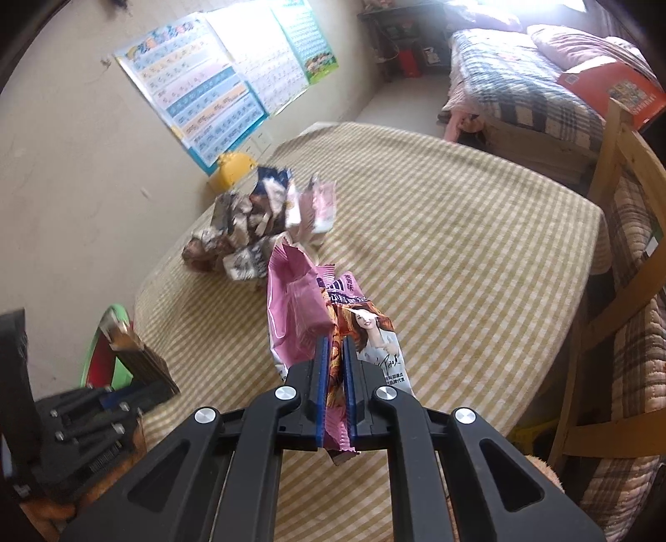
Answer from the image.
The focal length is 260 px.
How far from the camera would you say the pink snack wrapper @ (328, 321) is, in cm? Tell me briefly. The estimated depth of the pink snack wrapper @ (328, 321) from the camera is 12.8 centimetres.
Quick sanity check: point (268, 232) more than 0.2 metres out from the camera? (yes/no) yes
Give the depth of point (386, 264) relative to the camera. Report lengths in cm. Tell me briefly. Looking through the camera, point (386, 264) is about 22.5 centimetres away.
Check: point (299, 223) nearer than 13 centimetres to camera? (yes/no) no
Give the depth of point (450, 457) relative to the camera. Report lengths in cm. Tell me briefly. In camera coordinates, point (450, 457) has a depth of 5.5 centimetres.
